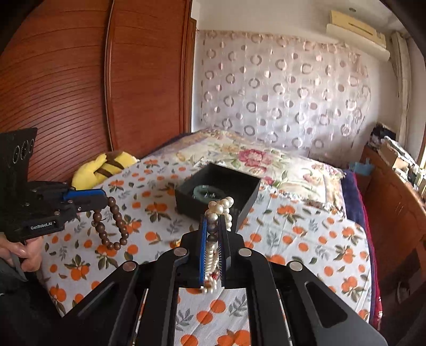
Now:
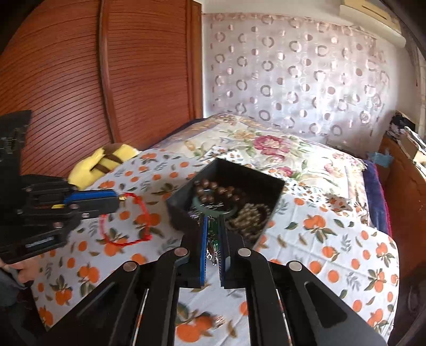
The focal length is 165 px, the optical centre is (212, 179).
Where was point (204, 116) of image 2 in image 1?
[192, 131]
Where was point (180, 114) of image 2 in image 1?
[171, 127]
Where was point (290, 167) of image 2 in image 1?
[271, 177]
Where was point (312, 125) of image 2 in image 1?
[295, 139]
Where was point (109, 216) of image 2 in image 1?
[123, 206]
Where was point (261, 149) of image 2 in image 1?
[245, 161]
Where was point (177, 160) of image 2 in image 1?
[176, 165]
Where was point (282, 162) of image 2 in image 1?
[264, 172]
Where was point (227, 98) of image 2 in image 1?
[214, 114]
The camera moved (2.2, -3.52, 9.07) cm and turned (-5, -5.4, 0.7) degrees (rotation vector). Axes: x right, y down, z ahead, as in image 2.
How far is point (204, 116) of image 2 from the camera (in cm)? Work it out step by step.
In image 1: (192, 131)
Lens distortion: small
With the camera's turn undone = (192, 131) rotated by (5, 5.4, -0.7) degrees = (207, 116)
Disparity in x = 207 − 204 = 3 px, too small to triangulate
Estimated depth ≈ 233.5 cm
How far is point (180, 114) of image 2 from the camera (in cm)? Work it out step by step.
In image 1: (171, 127)
Lens distortion: too large to triangulate
Estimated depth ≈ 119.7 cm
